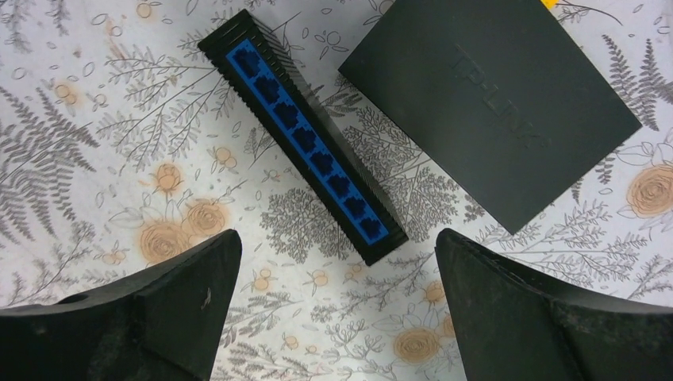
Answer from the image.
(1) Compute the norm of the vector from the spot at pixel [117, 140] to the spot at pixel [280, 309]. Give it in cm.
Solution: Around 17.4 cm.
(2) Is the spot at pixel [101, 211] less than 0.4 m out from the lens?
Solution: yes
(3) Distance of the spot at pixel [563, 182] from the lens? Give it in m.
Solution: Maybe 0.216 m.
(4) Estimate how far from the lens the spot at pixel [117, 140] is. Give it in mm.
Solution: It's roughly 233 mm from the lens.
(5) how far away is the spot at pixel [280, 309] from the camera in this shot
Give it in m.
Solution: It's 0.280 m away.
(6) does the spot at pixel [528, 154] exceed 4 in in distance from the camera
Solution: yes
